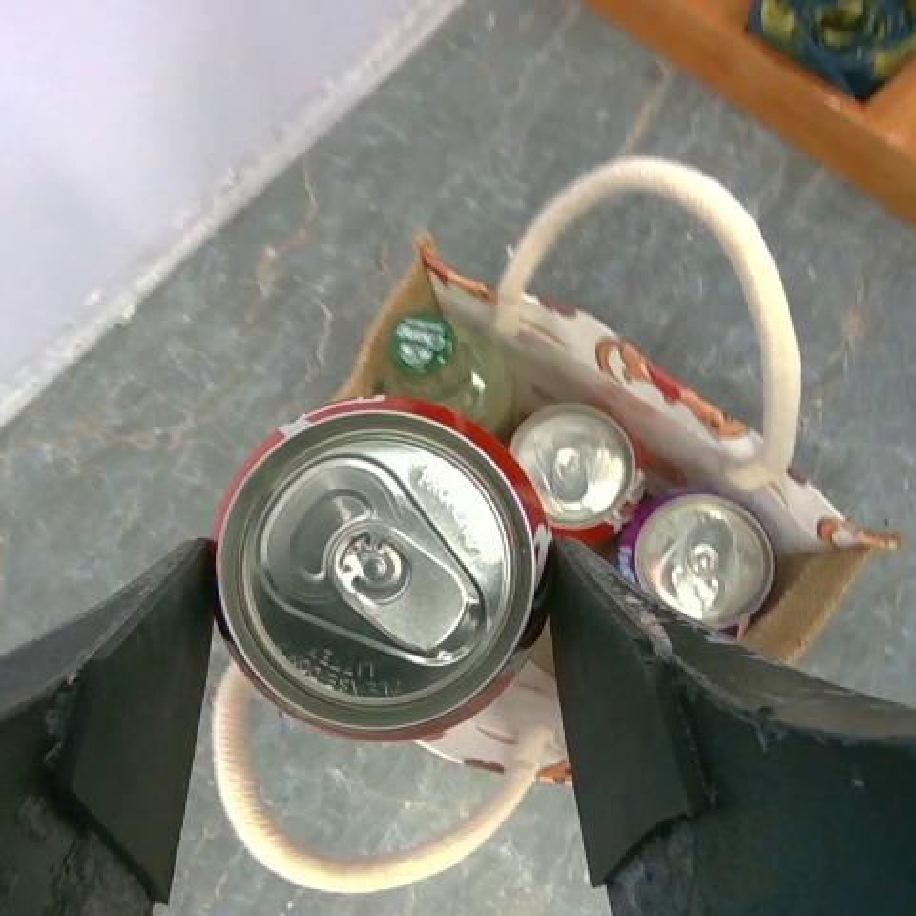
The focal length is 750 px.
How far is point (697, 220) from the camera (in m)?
0.45
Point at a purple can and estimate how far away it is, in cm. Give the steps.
Position in the image: (701, 560)
Edges: (633, 519), (767, 590)
Size in pixels = sqrt((767 - 633)^2 + (590 - 519)^2) = 152 px
Real size: about 5.9 cm
Depth = focal length * real size / size in pixels = 750 * 5.9 / 152 = 29.1 cm
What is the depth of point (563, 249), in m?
0.46
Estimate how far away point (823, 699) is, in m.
0.07
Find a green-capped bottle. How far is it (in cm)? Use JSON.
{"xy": [430, 348], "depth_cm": 28.8}
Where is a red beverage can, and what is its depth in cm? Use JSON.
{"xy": [378, 573], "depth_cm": 12.6}
